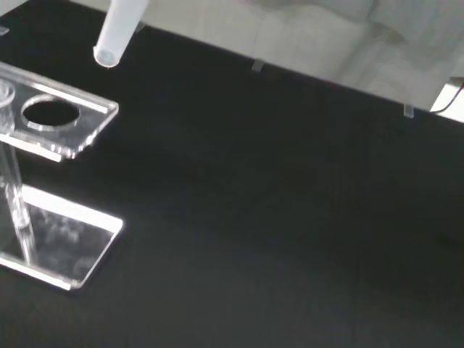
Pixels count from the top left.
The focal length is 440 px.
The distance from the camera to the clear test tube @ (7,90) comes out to 37 cm.
